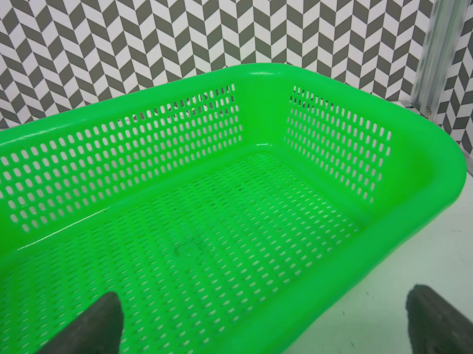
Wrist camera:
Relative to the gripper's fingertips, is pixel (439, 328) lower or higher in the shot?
lower
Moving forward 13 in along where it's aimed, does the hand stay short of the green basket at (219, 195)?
no
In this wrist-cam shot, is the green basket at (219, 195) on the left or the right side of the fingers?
left
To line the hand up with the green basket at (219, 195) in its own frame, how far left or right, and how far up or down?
1.1 in to the left, 4.0 in down
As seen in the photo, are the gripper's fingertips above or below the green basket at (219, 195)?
below
